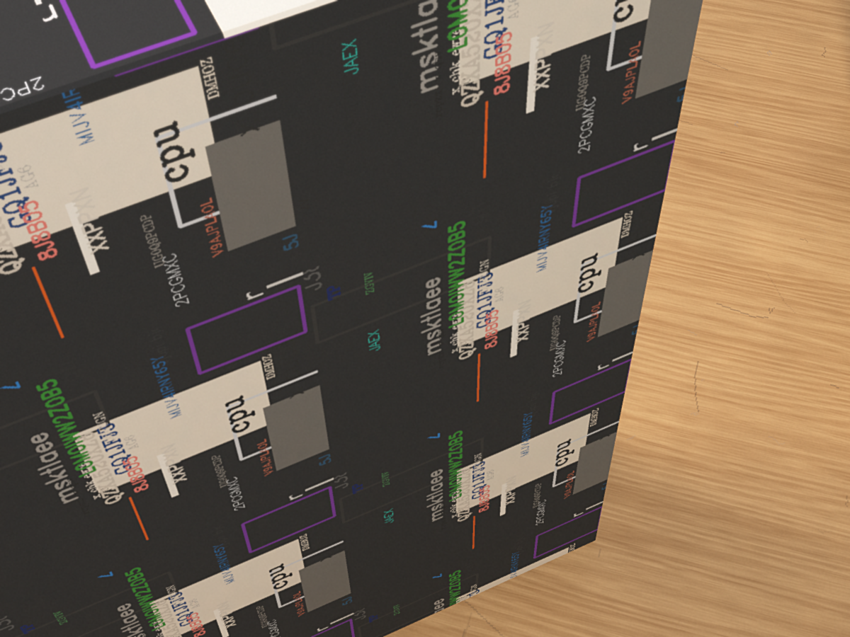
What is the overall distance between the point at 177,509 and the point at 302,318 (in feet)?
0.241

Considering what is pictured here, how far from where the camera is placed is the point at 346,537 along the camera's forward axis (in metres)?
0.416

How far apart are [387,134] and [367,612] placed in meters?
0.231

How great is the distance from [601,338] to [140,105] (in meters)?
0.181

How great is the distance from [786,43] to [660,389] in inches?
7.96

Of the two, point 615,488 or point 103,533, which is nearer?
point 103,533

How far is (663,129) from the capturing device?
323mm

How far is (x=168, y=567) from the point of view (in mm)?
381

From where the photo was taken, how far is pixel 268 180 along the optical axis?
27.5 centimetres

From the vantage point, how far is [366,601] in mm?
460

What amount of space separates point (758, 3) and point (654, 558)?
0.969ft

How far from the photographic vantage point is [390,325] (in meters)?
0.336

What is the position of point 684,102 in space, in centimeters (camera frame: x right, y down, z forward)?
(11.7, -9.7, 63.1)

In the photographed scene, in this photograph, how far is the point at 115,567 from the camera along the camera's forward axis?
1.208 feet

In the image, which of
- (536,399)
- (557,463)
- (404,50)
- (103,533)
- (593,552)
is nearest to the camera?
(404,50)

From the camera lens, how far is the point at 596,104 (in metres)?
0.304

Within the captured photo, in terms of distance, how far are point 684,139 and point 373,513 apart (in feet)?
0.919

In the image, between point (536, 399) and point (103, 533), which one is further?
point (536, 399)

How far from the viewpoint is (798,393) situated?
0.545 m

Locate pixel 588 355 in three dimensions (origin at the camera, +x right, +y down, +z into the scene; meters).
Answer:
(0.046, 0.010, 0.394)

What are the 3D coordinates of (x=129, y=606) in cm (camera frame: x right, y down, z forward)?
(-8.2, 8.0, 38.8)

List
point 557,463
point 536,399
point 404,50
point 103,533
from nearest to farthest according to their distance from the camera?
point 404,50, point 103,533, point 536,399, point 557,463
